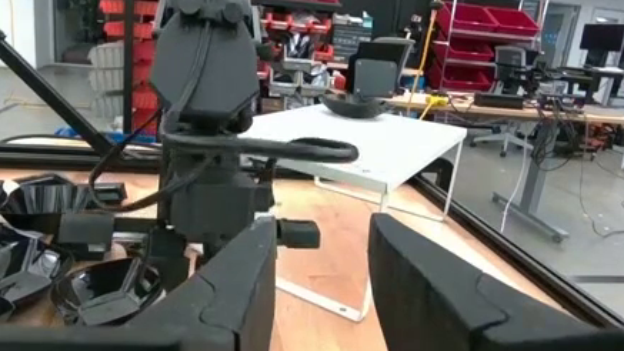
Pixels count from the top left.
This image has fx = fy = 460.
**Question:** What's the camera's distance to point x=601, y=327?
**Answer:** 0.458 m

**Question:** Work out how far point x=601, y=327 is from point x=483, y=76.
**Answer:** 3.410 m

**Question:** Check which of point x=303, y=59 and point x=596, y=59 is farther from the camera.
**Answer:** point x=596, y=59

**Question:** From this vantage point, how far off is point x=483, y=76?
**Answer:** 3.584 m

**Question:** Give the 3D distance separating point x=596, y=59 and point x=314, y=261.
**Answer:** 3.990 m

